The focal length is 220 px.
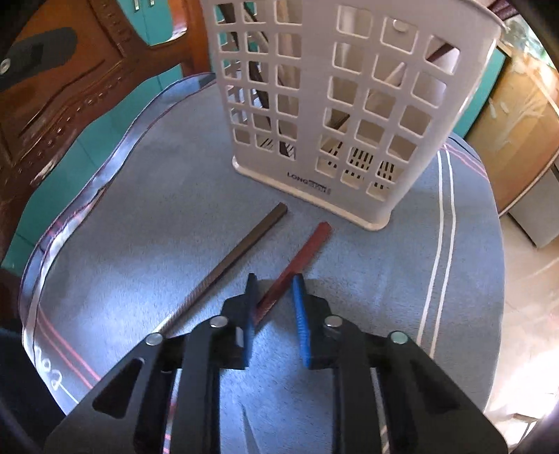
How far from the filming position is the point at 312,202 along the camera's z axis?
13.3 centimetres

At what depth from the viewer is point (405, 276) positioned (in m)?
0.112

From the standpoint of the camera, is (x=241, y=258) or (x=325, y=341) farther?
(x=241, y=258)

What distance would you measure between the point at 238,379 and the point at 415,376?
0.079 m

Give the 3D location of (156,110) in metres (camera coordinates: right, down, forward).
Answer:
(-0.129, -0.122, 0.176)

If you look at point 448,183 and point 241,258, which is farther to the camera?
point 448,183

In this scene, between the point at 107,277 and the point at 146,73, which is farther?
the point at 146,73

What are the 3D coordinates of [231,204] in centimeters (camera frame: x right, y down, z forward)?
(-3.1, -1.4, 13.5)

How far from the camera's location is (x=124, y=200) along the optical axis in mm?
130

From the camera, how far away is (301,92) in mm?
77

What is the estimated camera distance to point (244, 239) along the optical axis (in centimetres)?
12.2

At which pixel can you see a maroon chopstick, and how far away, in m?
[297, 262], 0.116 m

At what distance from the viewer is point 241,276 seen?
4.44 inches

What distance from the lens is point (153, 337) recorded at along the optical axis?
0.060 metres

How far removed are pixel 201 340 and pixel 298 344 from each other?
5.4 centimetres

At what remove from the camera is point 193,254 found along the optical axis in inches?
4.61

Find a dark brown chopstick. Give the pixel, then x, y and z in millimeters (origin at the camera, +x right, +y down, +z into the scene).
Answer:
(231,262), at (-26, 19, 115)

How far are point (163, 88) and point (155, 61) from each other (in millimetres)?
47

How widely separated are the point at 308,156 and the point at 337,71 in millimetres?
51
